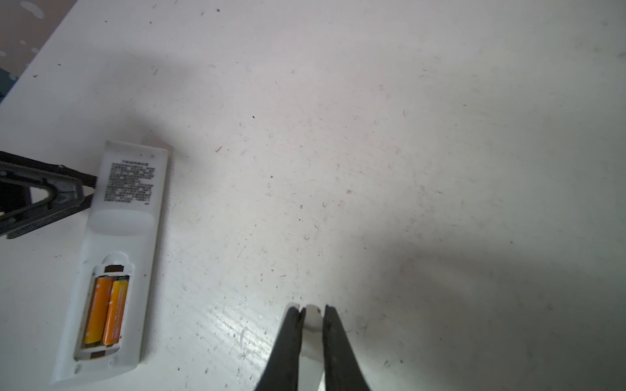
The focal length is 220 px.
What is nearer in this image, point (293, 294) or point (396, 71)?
point (293, 294)

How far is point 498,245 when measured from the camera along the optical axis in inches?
5.75

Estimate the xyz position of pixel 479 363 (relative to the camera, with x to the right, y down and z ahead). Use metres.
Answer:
(0.101, 0.097, 0.132)

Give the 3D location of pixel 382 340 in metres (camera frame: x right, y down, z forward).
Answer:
(0.047, 0.093, 0.147)

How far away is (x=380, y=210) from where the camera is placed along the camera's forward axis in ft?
0.557

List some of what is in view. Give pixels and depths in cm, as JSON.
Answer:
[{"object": "printed label", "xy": [130, 182], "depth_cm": 20.5}]

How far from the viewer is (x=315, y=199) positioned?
184 millimetres

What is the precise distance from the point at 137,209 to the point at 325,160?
0.176 metres

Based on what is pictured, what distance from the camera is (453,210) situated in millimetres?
158

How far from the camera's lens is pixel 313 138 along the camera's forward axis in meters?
0.200

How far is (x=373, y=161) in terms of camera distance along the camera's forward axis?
18.1 cm

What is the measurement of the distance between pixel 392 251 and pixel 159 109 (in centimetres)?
28.8

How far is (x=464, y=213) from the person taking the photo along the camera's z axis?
156 mm

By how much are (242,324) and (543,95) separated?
0.281m

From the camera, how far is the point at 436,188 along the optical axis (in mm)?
165

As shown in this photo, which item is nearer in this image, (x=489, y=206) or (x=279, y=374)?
(x=279, y=374)

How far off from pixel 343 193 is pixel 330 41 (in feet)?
0.505

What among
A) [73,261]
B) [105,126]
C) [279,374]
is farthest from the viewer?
[105,126]
